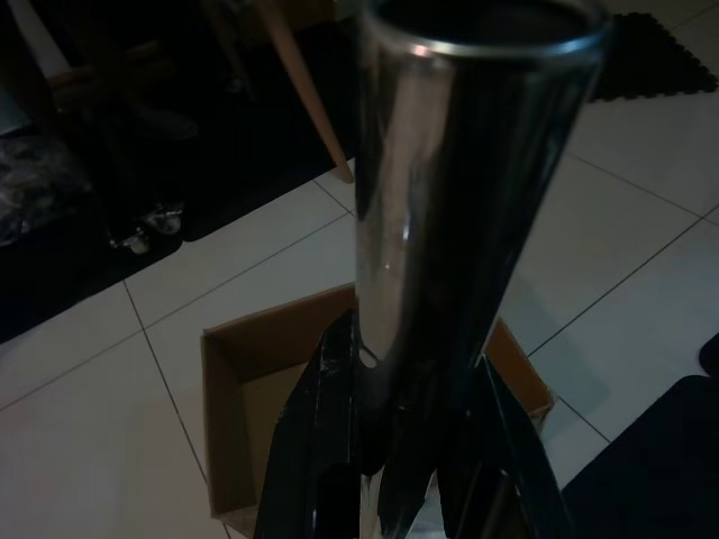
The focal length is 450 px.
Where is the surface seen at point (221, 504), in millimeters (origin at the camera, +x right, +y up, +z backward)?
(-160, -273, -507)

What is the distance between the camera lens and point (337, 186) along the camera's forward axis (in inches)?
42.54

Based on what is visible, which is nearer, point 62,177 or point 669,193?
point 669,193

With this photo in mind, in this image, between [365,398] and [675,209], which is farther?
[675,209]

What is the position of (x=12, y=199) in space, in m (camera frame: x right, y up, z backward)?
(-0.873, 0.172, -1.100)

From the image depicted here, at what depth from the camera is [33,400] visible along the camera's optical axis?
2.670 ft

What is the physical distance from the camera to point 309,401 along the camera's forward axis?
0.226ft

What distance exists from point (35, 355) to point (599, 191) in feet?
3.959

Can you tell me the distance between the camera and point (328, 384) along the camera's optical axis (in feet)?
0.230

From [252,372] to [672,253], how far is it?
78.9cm

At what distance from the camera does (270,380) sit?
2.449 ft

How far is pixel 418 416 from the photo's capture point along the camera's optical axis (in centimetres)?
6.5

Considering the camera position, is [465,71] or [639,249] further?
[639,249]

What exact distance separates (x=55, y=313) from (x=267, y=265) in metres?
0.471

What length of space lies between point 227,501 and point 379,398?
0.556m

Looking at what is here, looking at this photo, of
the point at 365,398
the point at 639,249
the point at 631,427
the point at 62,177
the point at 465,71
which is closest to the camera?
the point at 465,71

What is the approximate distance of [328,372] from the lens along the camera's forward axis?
7.3cm

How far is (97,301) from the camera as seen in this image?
0.953 meters

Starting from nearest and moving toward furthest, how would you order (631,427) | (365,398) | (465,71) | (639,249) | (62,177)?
(465,71) → (365,398) → (631,427) → (639,249) → (62,177)

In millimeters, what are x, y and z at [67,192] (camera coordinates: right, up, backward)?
(-788, 203, -1183)

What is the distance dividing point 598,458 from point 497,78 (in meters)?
0.712

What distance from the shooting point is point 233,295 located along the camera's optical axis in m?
0.906

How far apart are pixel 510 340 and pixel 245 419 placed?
425mm
